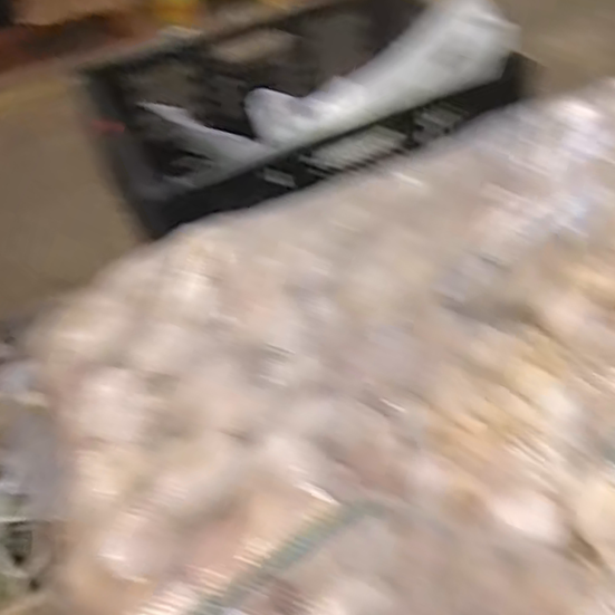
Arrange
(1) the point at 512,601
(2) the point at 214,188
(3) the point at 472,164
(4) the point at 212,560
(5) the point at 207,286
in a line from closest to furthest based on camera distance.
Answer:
(4) the point at 212,560 < (1) the point at 512,601 < (5) the point at 207,286 < (3) the point at 472,164 < (2) the point at 214,188

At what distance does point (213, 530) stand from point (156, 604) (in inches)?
2.04

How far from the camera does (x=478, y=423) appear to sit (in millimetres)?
661

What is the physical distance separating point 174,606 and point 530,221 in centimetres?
46.0

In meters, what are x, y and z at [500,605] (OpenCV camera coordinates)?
(0.141, 0.214, 0.559)

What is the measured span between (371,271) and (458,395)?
0.444ft

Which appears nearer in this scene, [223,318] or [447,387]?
[223,318]

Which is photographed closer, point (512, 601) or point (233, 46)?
point (512, 601)

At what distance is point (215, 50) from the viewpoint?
3.914ft

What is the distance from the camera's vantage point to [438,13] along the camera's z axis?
1.003 metres

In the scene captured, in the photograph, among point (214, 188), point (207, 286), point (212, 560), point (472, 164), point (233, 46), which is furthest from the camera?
point (233, 46)

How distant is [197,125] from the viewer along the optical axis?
47.10 inches

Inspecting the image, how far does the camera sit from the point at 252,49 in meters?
1.216

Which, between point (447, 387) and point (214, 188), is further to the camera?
point (214, 188)

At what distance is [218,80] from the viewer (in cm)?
126.8

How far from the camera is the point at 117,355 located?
0.591 meters

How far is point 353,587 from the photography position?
1.571 feet

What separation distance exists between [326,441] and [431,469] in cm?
9.0

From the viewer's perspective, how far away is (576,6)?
2.155 m

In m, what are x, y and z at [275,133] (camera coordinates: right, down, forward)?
(-0.053, -0.284, 1.198)

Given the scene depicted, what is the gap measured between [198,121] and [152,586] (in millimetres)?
879

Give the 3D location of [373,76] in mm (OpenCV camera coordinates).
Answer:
(99, -349, 1094)

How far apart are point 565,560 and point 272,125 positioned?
2.786ft
